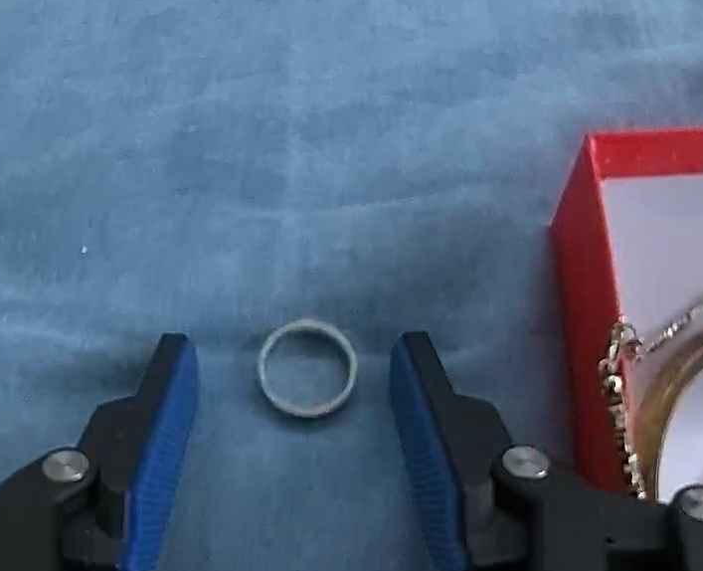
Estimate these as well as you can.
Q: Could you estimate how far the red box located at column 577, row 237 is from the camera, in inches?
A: Estimated at 4.8 inches.
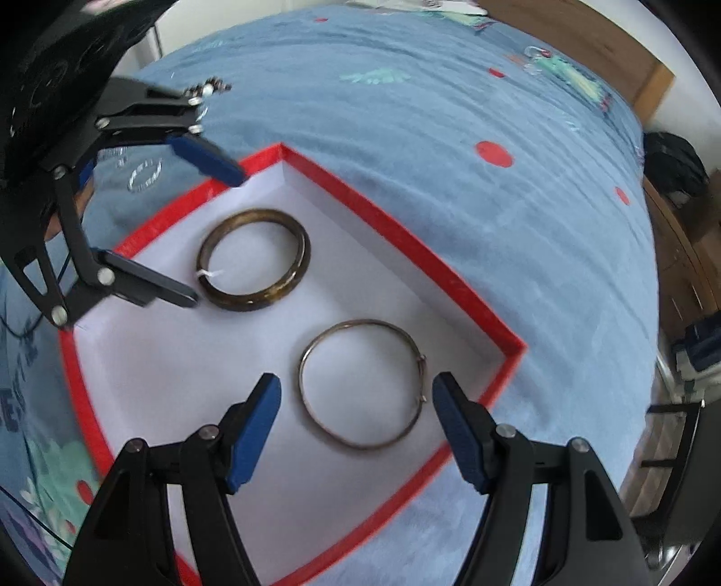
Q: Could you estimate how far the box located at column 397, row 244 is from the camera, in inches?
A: Estimated at 5.8 inches.
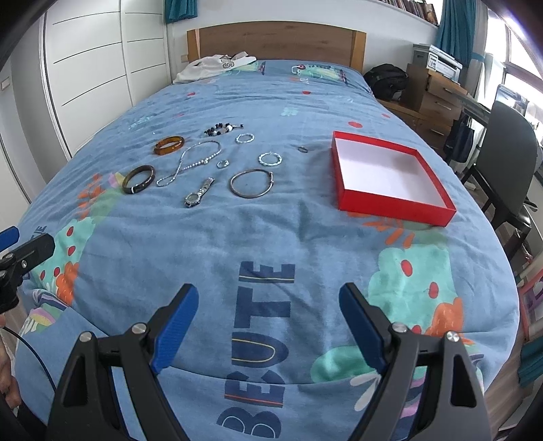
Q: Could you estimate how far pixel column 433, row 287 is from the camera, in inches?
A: Estimated at 7.6 inches.
